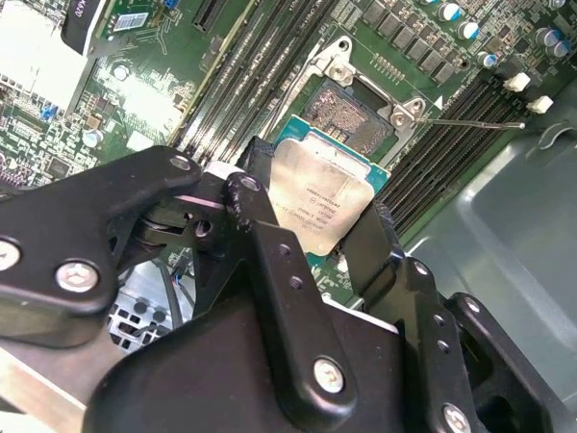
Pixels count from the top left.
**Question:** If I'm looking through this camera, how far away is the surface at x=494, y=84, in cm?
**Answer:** 20.4cm

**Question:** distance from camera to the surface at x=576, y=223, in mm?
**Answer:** 176mm

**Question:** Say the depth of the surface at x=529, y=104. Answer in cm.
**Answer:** 21.1cm

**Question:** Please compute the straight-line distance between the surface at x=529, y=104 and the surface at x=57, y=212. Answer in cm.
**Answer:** 23.6cm

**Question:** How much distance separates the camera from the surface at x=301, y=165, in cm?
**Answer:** 14.4cm

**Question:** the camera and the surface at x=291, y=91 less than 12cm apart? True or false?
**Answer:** false

